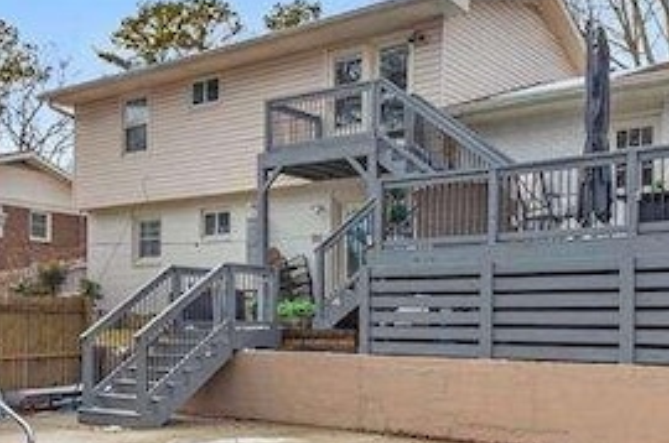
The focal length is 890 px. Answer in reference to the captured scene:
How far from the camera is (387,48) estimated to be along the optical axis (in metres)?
15.3

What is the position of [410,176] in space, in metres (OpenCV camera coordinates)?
(0.92, -0.53, 10.74)

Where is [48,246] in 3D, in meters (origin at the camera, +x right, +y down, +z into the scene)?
(-8.76, 0.77, 27.53)

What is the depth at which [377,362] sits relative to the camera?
1066cm

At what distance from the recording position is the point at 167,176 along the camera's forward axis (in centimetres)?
1784

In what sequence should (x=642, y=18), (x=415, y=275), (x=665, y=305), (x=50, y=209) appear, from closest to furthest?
(x=665, y=305) < (x=415, y=275) < (x=642, y=18) < (x=50, y=209)

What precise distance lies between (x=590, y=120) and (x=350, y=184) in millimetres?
5768

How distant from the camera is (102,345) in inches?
509

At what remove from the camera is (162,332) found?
11405 millimetres

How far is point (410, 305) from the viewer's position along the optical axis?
10.7 metres

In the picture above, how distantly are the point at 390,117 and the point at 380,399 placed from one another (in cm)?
527

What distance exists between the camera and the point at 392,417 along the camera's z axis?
34.3 ft

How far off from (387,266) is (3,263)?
18.9 metres

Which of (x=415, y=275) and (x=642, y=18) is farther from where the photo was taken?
(x=642, y=18)

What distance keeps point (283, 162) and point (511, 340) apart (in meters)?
5.03

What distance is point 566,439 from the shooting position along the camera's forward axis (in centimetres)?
918

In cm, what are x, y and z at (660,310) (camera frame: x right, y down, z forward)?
(330, 90, 892)

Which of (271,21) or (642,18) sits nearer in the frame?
(642,18)

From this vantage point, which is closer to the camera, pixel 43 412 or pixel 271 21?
pixel 43 412

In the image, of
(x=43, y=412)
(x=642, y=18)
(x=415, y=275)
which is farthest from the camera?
(x=642, y=18)

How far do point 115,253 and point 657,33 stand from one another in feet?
44.7

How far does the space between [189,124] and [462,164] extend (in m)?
6.56

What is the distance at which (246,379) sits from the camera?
461 inches
